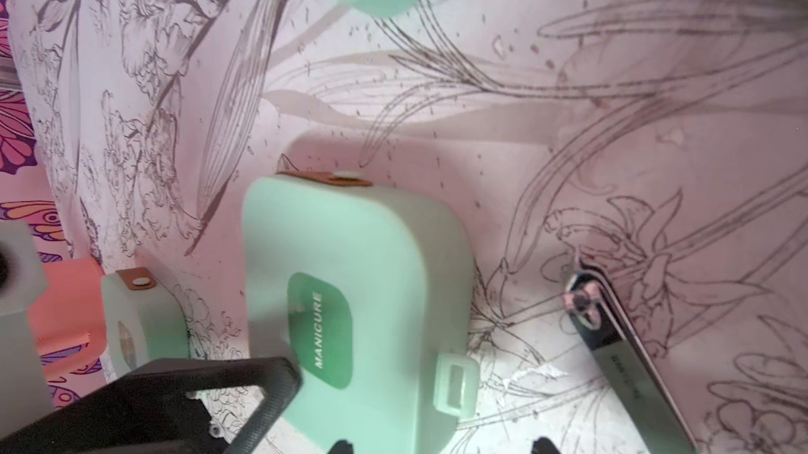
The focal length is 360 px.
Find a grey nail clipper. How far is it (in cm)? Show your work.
Position in the image: (596, 311)
Edges: (604, 374), (646, 352)
Size in the image = sqrt((646 - 604)^2 + (374 - 352)^2) = 47 px
Actual size ≈ 1.2 cm
Distance = focal length * actual size / size in the image = 360 * 1.2 / 47 = 9.2 cm
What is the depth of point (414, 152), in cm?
13.4
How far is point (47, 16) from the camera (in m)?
0.38
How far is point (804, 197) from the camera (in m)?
0.08
